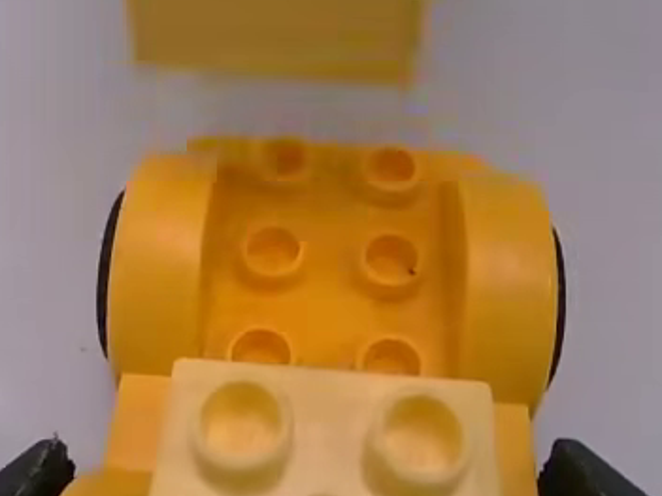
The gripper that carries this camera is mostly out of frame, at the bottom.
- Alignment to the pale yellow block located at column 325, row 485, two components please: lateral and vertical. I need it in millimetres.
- Right by 2 mm / up by 22 mm.
